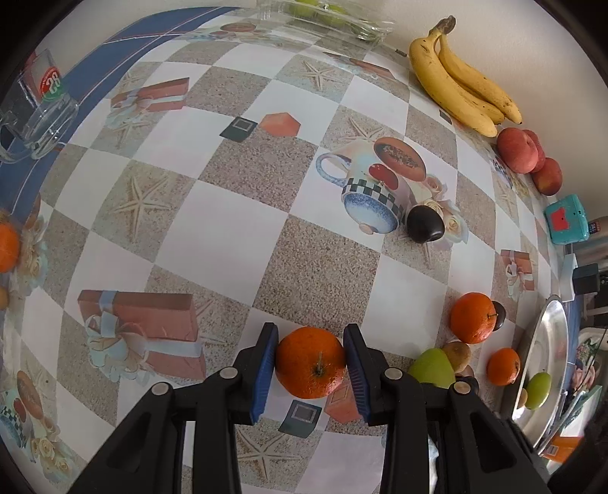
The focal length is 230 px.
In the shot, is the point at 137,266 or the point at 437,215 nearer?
the point at 137,266

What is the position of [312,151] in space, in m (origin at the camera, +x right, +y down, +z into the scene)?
(0.003, -0.084, 0.154)

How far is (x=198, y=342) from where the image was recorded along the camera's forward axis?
0.116 metres

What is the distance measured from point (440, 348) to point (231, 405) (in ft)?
0.499

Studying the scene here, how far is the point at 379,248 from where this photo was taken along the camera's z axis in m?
0.151

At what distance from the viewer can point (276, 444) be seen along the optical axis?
113mm

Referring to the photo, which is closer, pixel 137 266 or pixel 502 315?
pixel 137 266

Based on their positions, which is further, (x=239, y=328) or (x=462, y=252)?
(x=462, y=252)

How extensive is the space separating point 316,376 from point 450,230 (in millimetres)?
159

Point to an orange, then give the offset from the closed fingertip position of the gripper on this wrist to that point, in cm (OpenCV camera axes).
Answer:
[311,362], offset (0.2, 0.8, -3.1)

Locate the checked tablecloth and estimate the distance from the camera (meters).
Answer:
(213, 224), 0.130 meters

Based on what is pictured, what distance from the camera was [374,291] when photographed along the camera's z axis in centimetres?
14.5

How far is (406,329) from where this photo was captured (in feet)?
0.477

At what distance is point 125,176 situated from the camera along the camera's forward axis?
121 millimetres

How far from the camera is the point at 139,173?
0.123 m

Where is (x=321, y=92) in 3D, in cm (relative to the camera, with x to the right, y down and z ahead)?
(1.2, -15.7, 16.7)

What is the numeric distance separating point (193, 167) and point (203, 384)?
133 mm

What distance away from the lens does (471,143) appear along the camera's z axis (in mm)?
207

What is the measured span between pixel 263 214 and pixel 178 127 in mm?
104
